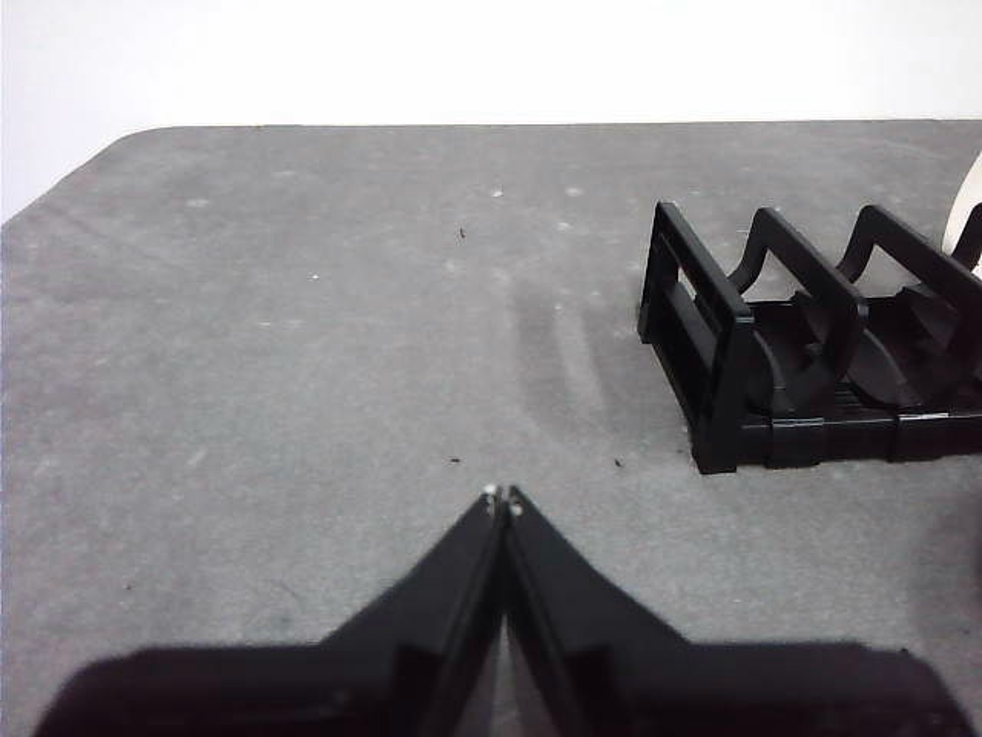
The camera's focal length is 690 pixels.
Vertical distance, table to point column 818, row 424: 2 cm
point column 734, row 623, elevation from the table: 0 cm
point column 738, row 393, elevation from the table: 4 cm
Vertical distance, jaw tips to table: 11 cm
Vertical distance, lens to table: 21 cm
